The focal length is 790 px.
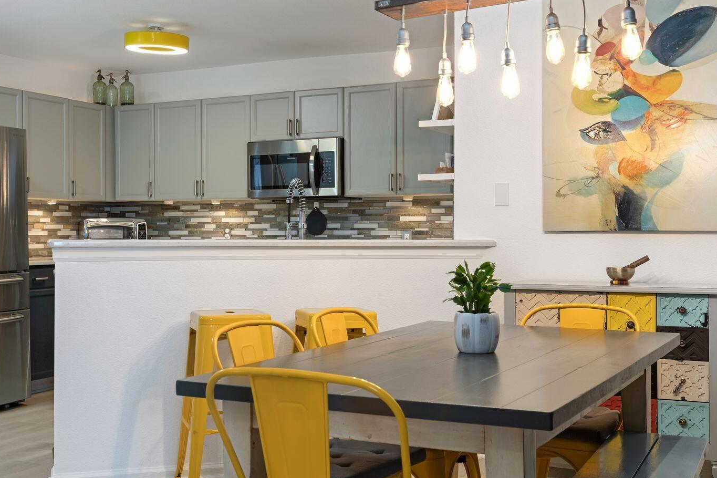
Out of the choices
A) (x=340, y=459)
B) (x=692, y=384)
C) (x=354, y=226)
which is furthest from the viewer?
(x=354, y=226)

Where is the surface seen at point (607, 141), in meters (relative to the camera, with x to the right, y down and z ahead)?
(1.19, -0.47, 3.85)

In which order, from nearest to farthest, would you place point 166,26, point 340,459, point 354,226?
point 340,459 → point 166,26 → point 354,226

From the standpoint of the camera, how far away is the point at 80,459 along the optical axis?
3417 mm

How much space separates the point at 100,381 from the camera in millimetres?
3448

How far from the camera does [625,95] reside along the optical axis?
3809 millimetres

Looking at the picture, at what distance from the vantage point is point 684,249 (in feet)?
12.3

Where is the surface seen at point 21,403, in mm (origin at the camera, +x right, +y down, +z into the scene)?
(-2245, 1098, 5241)

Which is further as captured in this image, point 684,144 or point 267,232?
point 267,232

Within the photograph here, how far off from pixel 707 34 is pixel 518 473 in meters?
2.82

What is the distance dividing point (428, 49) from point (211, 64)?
1825 millimetres

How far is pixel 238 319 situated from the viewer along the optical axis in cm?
326

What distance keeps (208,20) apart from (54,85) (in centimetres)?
202

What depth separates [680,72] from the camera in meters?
3.71

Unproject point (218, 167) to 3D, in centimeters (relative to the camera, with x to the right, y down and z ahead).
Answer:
(-113, -58, 638)

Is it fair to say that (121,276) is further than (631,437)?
Yes

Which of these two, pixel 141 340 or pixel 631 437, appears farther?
pixel 141 340

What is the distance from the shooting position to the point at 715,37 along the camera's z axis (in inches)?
144

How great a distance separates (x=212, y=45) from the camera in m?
5.81

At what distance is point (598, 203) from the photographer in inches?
153

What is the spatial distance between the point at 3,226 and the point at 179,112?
6.35ft

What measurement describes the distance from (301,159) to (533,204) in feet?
7.94

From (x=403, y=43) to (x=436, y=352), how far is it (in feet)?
3.12
